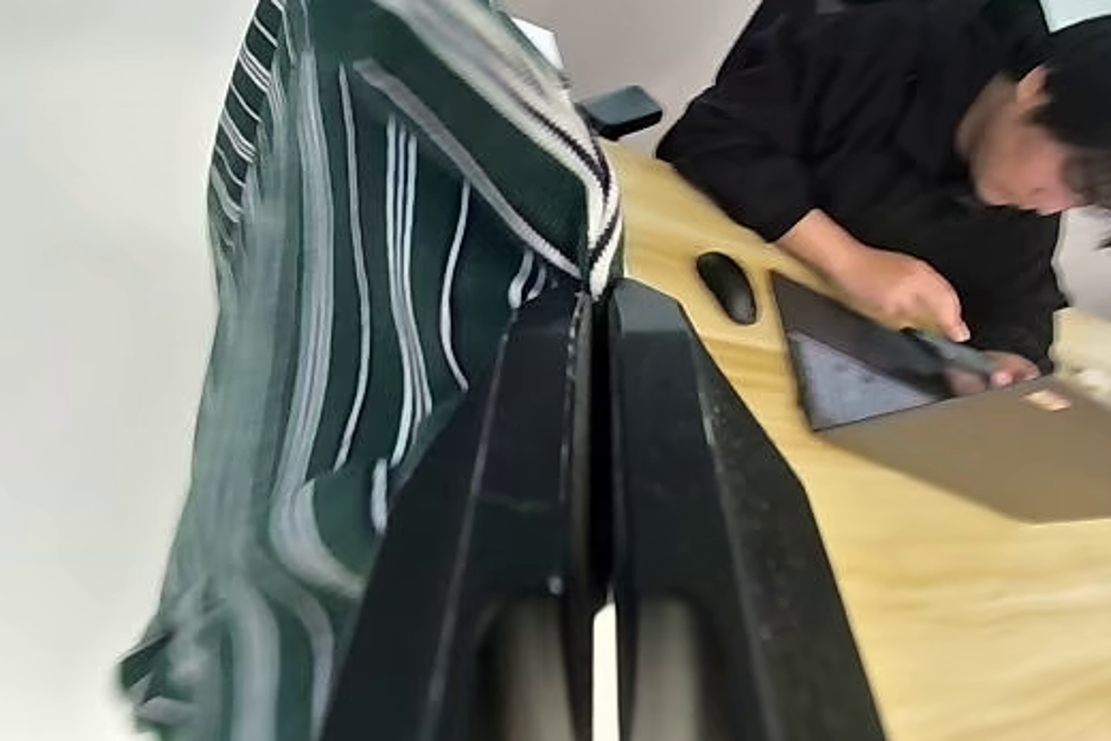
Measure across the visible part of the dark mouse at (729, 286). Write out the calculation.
Physical size ~ 9.4 cm
Opposite edges: (708, 252), (753, 323)
Size in the image = sqrt((753 - 708)**2 + (323 - 252)**2) = 84 px
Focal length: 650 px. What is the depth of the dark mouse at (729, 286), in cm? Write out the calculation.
Depth = focal length * physical size / size in the image = 650 * 9.4 / 84 = 72.7 cm
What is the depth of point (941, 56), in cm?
81.8
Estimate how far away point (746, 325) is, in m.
0.732
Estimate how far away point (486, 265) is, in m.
0.107
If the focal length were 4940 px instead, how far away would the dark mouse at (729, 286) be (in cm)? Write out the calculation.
Depth = focal length * physical size / size in the image = 4940 * 9.4 / 84 = 552.8 cm
